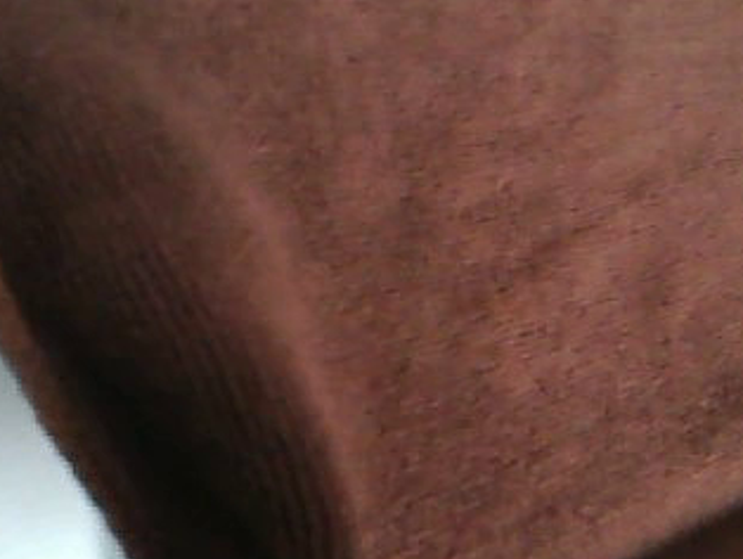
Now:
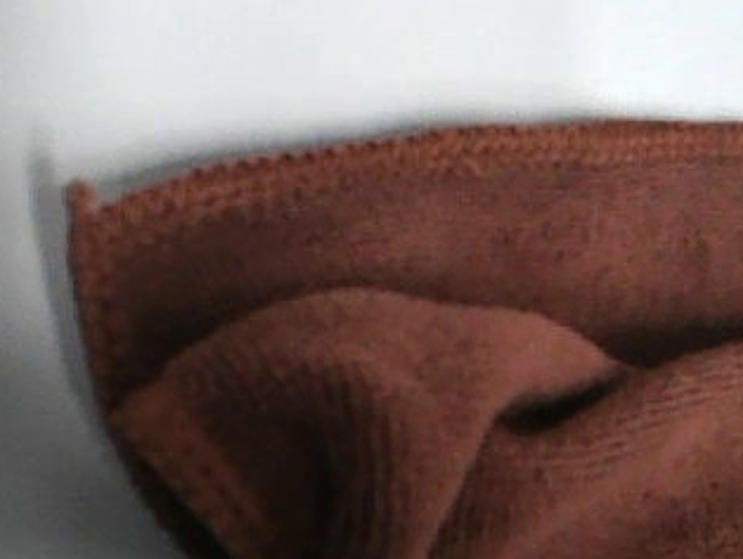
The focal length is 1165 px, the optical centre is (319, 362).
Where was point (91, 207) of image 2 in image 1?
out of view
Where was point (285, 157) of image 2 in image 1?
out of view
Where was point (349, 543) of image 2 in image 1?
moved
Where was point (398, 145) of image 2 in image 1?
out of view
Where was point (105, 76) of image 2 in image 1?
out of view
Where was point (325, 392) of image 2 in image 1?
moved
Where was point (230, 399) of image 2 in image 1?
moved
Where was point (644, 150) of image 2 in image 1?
out of view
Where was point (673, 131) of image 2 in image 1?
out of view
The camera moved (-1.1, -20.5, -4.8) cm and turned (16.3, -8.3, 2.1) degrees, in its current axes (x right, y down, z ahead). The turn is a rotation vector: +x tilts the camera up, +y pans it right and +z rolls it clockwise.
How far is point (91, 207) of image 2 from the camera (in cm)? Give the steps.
In image 1: out of view, so can't triangulate
Estimated depth ≈ 12.8 cm
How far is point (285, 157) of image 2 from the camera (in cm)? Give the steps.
In image 1: out of view, so can't triangulate
Estimated depth ≈ 14.1 cm
